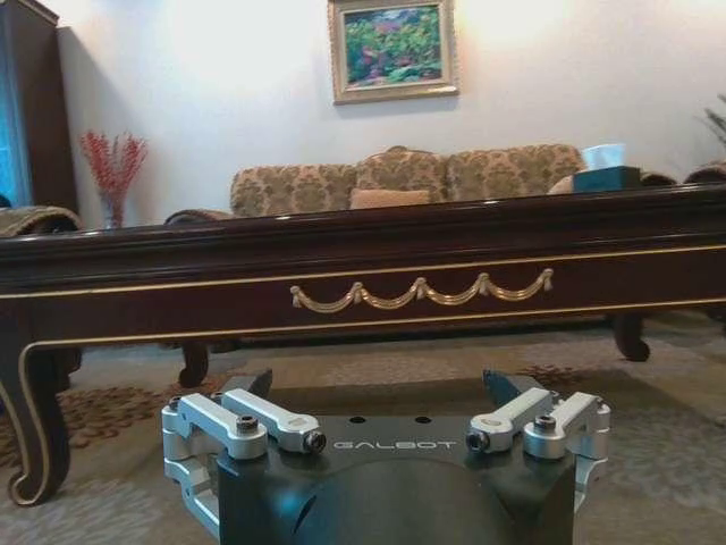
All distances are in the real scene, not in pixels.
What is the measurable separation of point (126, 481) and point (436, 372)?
37.71 inches

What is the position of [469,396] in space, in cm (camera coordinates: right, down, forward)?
(31.8, 34.5, 126.0)

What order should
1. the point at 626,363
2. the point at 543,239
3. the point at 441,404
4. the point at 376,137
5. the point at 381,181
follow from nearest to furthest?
the point at 543,239 → the point at 441,404 → the point at 626,363 → the point at 381,181 → the point at 376,137

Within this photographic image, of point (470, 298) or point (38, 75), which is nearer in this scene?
point (470, 298)

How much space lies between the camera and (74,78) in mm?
2957

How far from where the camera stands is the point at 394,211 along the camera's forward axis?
0.746 meters

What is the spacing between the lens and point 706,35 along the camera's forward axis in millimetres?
2698

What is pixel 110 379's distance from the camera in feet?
5.567

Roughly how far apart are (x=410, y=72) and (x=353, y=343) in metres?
1.831

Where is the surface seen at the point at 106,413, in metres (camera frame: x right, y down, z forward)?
(-0.762, 0.420, 1.337)

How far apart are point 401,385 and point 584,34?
8.588ft

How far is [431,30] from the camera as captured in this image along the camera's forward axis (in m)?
2.783

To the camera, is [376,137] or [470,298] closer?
[470,298]

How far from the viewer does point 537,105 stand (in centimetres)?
278.8

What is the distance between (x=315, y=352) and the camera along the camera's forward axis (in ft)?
6.329

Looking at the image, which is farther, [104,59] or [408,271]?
[104,59]

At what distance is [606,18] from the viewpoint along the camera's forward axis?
272.7 centimetres

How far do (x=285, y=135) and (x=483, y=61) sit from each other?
1349mm

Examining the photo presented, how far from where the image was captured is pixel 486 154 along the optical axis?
8.434 feet

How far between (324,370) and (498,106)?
210.4 centimetres

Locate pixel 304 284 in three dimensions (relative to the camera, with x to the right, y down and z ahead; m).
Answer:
(-0.093, 0.015, 0.788)

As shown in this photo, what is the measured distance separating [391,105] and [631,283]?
237.5 centimetres

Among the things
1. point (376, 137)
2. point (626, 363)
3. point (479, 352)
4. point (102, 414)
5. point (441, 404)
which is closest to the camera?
point (441, 404)
